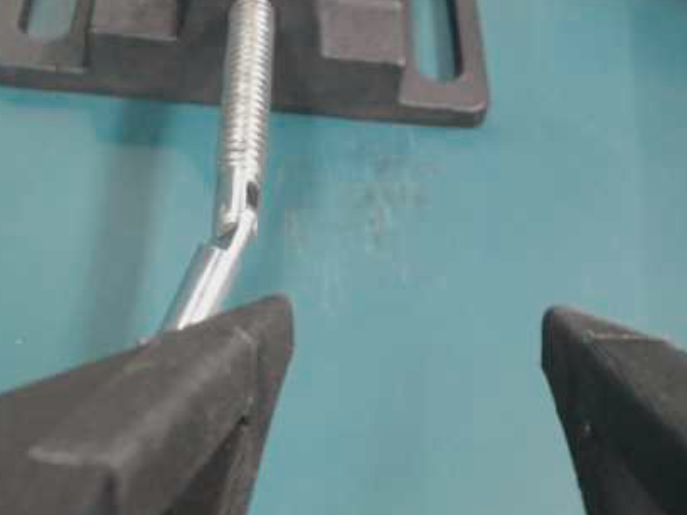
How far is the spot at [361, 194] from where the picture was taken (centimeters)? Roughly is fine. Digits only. 33
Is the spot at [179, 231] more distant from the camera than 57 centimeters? no
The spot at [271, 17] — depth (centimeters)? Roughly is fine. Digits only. 29
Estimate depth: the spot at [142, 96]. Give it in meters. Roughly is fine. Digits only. 0.33
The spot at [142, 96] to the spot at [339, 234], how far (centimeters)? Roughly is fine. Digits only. 8
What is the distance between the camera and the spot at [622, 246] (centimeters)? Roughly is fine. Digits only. 33
